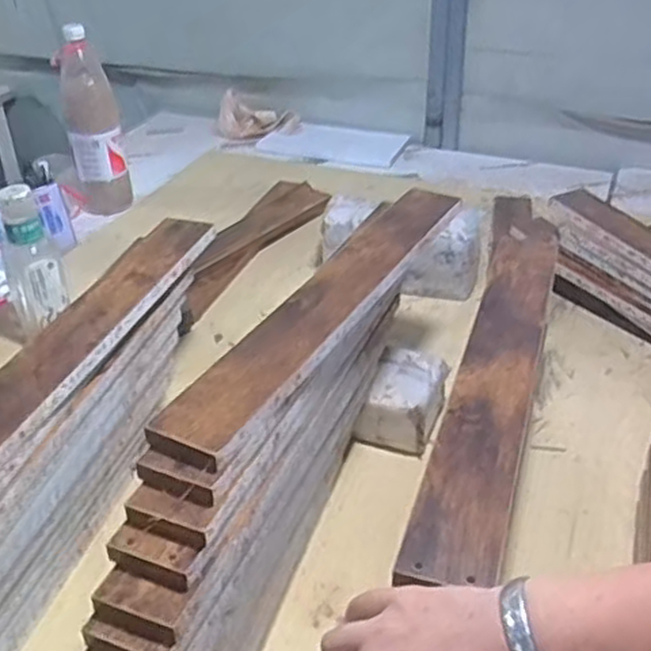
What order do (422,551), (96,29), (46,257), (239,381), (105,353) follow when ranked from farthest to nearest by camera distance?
(96,29)
(46,257)
(105,353)
(239,381)
(422,551)

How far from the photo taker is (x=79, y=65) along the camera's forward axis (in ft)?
4.156

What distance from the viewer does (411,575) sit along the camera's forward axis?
45.2 centimetres

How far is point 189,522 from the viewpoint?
1.600 feet

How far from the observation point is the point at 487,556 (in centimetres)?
46.3

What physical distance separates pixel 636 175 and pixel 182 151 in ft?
3.122

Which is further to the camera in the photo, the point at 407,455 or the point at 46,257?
the point at 46,257

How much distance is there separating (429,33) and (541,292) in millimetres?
985

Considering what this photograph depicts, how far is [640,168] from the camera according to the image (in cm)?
155.8

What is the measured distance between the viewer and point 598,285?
41.53 inches

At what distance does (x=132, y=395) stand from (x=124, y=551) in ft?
0.896

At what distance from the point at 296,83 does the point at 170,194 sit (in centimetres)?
58.9

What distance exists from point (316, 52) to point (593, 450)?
4.142ft

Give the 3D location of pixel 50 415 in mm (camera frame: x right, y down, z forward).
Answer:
(-218, 72, 607)

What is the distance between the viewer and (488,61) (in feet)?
5.084

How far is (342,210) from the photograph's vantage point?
1.120 m

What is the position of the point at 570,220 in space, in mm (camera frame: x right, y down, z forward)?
(343, -147, 1068)

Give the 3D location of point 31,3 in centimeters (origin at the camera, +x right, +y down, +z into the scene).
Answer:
(-69.0, -75.7, 179.9)

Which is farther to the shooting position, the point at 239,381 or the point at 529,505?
the point at 529,505

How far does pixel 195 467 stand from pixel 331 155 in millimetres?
1299

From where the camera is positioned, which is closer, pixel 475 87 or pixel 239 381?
pixel 239 381

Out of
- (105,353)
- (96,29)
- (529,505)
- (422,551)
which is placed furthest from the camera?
(96,29)

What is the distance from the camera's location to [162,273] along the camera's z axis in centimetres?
77.3
